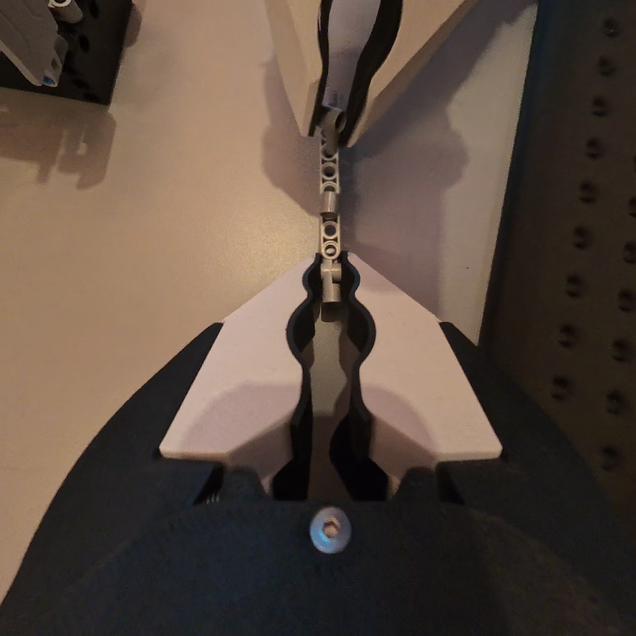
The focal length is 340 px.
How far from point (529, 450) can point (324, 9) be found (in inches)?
4.38

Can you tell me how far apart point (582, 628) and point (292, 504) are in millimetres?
38

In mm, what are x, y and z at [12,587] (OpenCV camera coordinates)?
(-42, 36, 52)

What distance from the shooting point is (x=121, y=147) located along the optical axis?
15.2cm

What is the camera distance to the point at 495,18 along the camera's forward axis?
0.165 meters

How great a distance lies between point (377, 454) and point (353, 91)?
103 mm

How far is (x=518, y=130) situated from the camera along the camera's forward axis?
6.26 inches

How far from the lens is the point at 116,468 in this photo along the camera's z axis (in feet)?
0.212

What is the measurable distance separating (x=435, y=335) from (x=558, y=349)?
8.3 cm

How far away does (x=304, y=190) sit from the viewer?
15.6 cm

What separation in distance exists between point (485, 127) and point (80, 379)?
0.715 feet

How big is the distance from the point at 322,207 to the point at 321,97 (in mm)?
36

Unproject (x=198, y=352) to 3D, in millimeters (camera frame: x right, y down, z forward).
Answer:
(-29, 8, 87)

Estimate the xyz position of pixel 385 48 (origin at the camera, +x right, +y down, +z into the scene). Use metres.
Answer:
(0.019, -0.074, 0.087)

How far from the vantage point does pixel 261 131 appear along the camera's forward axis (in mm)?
156

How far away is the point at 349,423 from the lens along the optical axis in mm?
150

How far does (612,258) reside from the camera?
140 millimetres

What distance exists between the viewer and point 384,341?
8.8cm
